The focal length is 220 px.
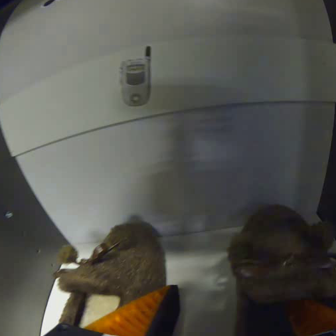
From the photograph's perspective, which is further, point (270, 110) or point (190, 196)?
point (190, 196)

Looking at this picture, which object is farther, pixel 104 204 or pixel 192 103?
pixel 104 204

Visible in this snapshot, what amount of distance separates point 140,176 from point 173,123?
0.064 metres

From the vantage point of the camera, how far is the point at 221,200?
20.8cm

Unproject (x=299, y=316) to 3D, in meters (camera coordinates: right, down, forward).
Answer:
(0.059, 0.082, 0.066)

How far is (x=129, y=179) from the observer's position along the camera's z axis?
0.202 m

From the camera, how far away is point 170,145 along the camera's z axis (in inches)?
7.16

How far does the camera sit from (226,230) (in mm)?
226

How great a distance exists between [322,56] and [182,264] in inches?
10.12

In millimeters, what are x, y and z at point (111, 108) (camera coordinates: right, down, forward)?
(-47, -56, 169)

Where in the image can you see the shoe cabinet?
[163, 169]

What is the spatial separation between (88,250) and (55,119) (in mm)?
180

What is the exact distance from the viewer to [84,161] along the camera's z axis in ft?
0.640

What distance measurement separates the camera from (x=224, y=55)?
140 millimetres

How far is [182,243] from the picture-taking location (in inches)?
8.82

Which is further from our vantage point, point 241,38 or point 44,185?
point 44,185

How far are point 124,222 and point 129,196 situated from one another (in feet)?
0.136

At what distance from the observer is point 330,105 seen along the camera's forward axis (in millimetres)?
146
